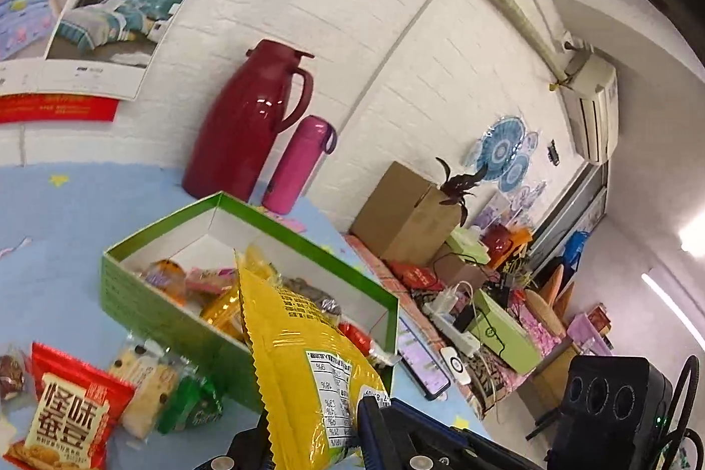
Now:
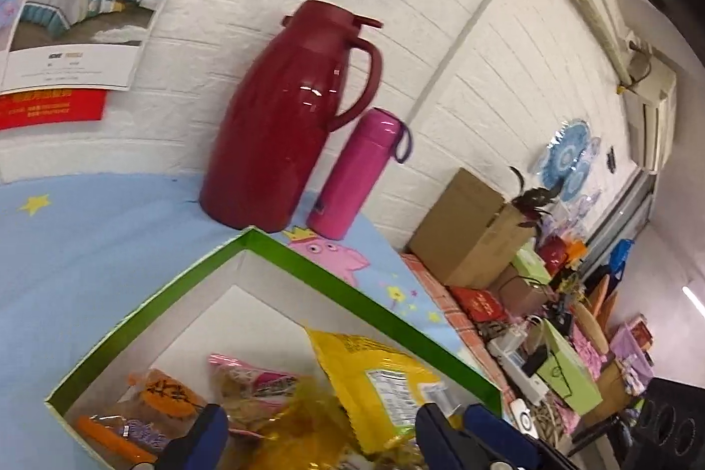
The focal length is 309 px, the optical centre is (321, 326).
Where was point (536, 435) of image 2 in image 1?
[469, 379]
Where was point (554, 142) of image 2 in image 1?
[486, 137]
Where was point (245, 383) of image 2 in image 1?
[213, 274]
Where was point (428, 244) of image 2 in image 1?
[367, 226]
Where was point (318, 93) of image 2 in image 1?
[269, 104]
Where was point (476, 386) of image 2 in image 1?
[377, 295]
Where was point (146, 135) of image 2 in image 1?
[144, 135]
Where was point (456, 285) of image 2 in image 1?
[392, 259]
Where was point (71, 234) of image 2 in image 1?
[92, 200]
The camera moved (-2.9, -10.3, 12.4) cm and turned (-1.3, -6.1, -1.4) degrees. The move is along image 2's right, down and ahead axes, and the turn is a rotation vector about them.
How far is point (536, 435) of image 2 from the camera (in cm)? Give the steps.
Match in image 1: (469, 379)
Lens distortion: too large to triangulate
Depth: about 47.0 cm
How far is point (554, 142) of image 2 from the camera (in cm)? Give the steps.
Match in image 1: (486, 137)
Lens distortion: too large to triangulate
Depth: about 59.2 cm
